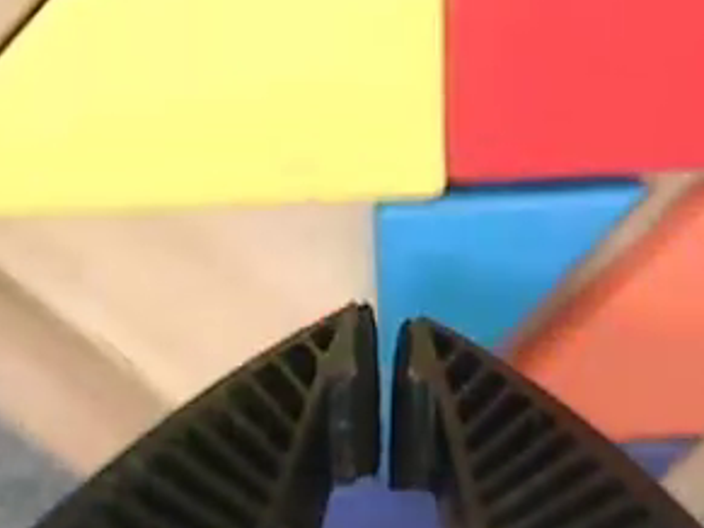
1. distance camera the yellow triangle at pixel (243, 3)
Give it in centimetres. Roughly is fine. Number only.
13
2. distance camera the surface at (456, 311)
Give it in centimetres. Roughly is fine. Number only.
15
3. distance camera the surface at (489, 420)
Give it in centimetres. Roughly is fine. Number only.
11
